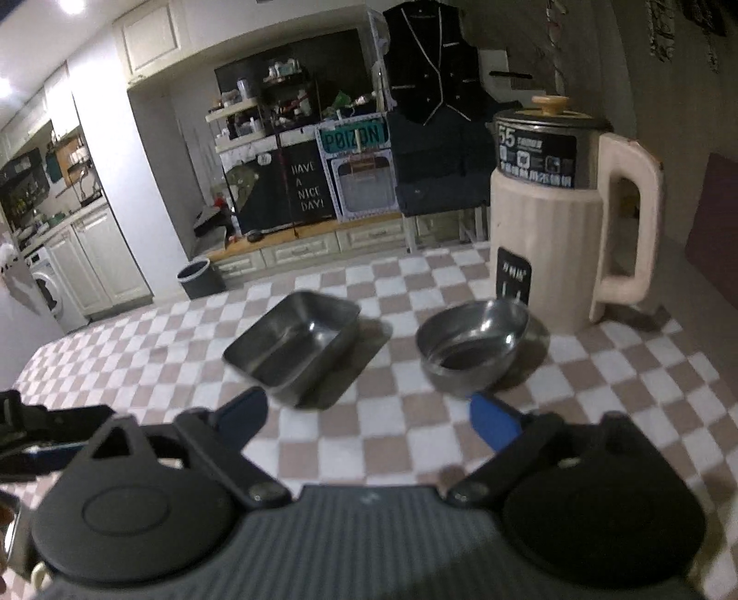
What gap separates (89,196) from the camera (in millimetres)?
1711

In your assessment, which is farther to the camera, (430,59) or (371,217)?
(371,217)

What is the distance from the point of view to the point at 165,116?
1696mm

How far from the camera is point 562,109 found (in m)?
0.24

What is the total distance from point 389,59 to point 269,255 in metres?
1.33

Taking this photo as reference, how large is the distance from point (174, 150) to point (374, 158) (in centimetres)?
136.2

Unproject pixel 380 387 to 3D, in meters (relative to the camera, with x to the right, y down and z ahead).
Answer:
(0.009, 0.069, 0.319)

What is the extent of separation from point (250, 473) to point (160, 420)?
1.171ft

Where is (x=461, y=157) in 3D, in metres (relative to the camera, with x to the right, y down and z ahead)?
(0.492, -0.849, 1.668)

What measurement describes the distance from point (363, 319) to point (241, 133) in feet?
5.96

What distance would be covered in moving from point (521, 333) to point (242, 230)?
2052mm

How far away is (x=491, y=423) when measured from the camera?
0.11 metres

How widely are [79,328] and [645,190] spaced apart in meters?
3.46

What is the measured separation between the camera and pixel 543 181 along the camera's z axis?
250mm

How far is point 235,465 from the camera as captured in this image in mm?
64

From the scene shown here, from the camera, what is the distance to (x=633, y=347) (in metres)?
0.28

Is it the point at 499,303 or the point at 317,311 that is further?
the point at 317,311

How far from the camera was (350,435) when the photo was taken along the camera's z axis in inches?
11.12

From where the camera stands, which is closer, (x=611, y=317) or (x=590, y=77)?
(x=611, y=317)

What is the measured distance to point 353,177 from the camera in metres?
1.79

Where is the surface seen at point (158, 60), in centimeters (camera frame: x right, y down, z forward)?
(-115.5, -138.7, 120.8)

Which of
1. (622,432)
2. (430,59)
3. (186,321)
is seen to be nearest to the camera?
(622,432)

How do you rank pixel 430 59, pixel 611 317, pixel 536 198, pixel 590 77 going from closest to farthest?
pixel 536 198, pixel 611 317, pixel 430 59, pixel 590 77
